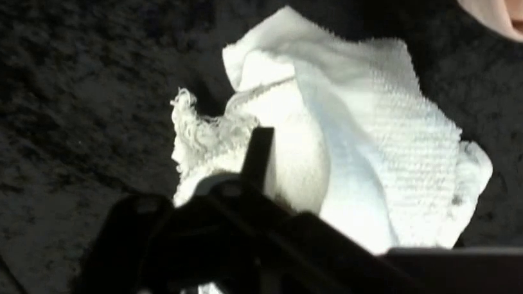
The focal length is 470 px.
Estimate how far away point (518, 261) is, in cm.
9.4
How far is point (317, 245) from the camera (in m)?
0.088
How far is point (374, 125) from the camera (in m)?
0.291
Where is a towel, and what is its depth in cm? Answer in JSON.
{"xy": [333, 103], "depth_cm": 29.0}
